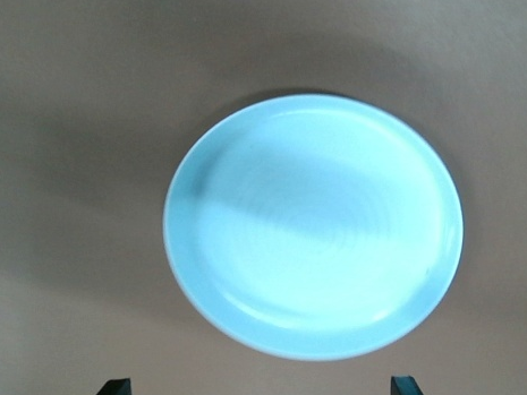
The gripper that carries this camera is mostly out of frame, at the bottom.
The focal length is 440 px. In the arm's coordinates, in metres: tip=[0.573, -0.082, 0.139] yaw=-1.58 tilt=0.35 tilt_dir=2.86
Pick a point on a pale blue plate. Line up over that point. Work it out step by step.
Pale blue plate: pixel (314, 212)
Where the gripper would land: (292, 224)
Error right in the picture ≈ 0.015 m
Error up in the picture ≈ 0.009 m
Picture right, in the arm's axes = (cos(yaw), sin(yaw)) = (cos(-1.58), sin(-1.58)) = (-0.009, -1.000)
Picture up, in the arm's axes = (-sin(yaw), cos(yaw)) = (1.000, -0.009)
Move = error right × picture right + error up × picture up = 0.015 × (-0.009, -1.000) + 0.009 × (1.000, -0.009) = (0.009, -0.015) m
Target = tip + move = (0.573, -0.082) + (0.009, -0.015) = (0.582, -0.097) m
Distance to move = √(0.009² + (-0.015)²) = 0.017 m
Lined up to begin with (within 0.02 m)? 0.017 < 0.02, so yes
